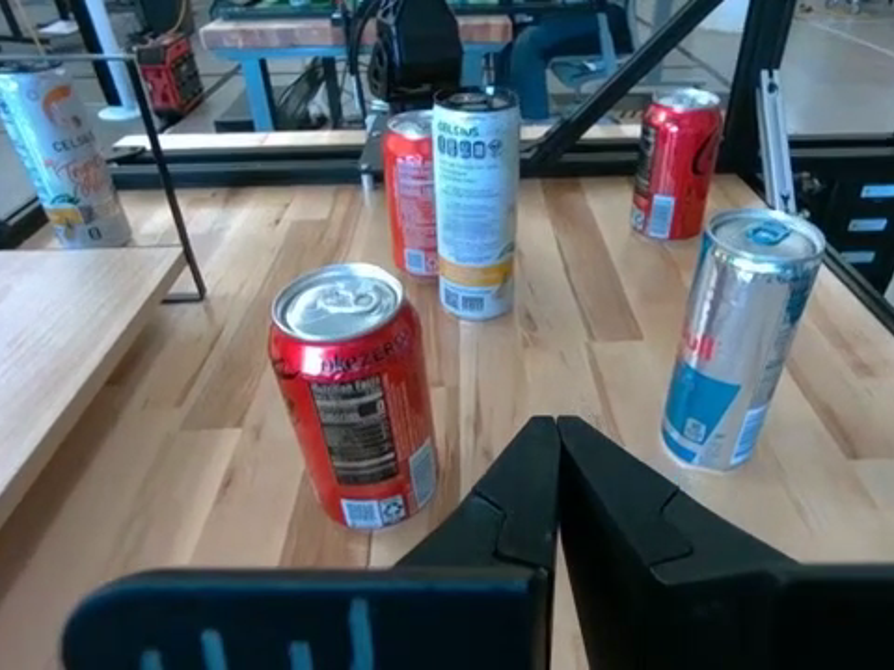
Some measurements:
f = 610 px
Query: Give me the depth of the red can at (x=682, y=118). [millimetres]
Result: 487
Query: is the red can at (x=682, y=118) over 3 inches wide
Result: No
